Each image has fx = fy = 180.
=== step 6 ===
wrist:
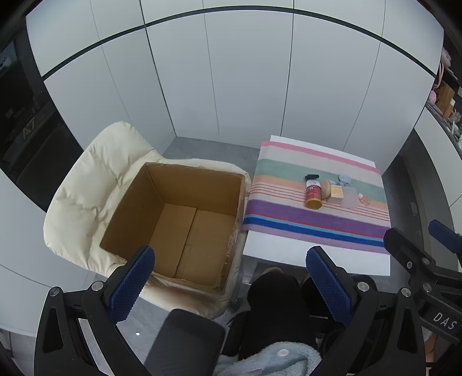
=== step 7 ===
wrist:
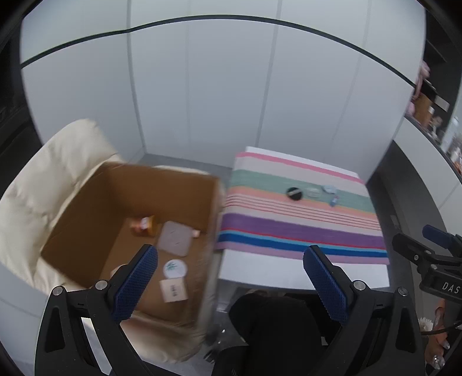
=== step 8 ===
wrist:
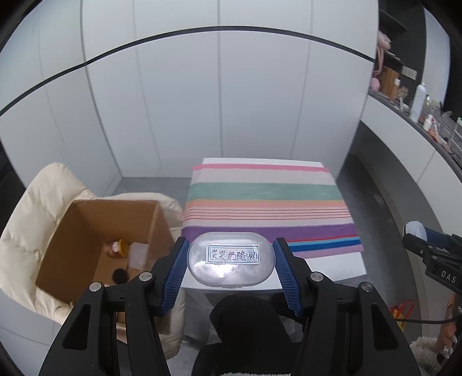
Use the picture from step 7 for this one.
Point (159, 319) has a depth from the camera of 30 cm.
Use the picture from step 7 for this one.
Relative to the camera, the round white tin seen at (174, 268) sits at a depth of 39 cm.
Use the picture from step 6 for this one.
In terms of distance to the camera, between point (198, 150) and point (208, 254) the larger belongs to point (198, 150).
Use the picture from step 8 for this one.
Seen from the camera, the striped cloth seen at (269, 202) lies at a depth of 59 cm.
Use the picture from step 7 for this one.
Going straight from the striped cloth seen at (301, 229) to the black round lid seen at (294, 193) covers 13 cm.
